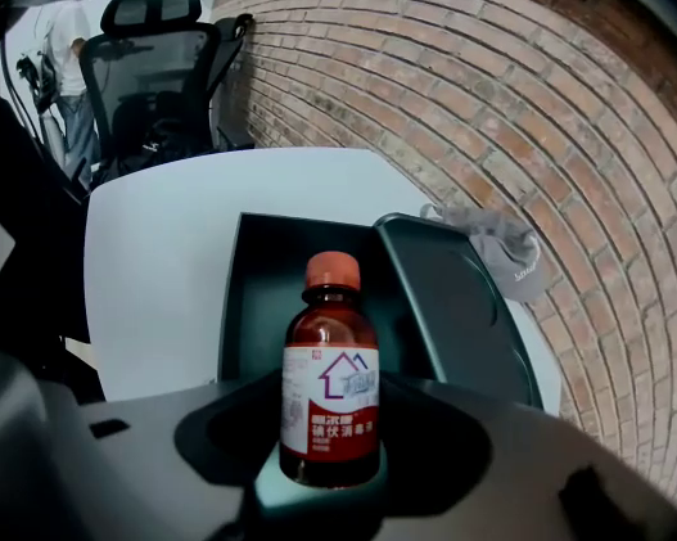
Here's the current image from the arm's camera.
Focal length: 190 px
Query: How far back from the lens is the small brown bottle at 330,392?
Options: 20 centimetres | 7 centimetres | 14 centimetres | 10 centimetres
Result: 7 centimetres
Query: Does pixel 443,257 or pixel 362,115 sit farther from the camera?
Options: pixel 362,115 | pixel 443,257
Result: pixel 362,115
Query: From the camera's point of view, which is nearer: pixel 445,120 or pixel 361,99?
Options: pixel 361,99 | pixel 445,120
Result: pixel 445,120
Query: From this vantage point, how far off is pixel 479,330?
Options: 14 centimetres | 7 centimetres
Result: 14 centimetres
